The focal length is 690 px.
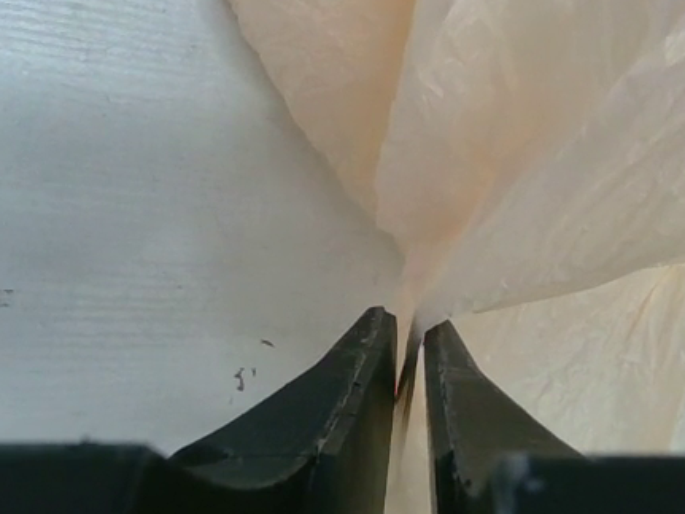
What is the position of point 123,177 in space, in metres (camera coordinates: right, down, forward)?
(-0.068, -0.025, 0.227)

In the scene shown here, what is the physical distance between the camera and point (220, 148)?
0.237 meters

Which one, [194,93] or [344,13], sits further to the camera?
[194,93]

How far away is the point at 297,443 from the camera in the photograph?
3.16 inches

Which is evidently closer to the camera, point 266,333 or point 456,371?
point 456,371

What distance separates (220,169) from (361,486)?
0.157 m

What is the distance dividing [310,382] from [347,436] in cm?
1.9

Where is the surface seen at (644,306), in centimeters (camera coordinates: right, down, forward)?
(11.0, 1.8, 23.9)

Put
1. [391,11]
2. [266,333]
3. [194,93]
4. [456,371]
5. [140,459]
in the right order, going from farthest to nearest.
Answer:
[266,333]
[194,93]
[391,11]
[456,371]
[140,459]

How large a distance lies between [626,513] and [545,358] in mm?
210

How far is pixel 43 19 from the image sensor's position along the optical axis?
8.17 inches

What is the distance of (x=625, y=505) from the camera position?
3.0 cm

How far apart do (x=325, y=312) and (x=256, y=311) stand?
0.088ft

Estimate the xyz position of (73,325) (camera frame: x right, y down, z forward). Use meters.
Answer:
(-0.084, 0.022, 0.231)

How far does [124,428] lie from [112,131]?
0.329ft

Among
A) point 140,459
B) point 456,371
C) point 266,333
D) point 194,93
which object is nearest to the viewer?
point 140,459

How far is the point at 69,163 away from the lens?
21.9 centimetres

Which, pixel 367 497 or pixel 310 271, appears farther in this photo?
pixel 310 271

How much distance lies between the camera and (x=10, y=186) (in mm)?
215

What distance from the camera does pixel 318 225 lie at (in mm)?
258

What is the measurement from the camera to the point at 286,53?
21.7 cm

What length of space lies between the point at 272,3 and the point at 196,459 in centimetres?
16.6

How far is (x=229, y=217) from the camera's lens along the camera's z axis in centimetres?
24.4
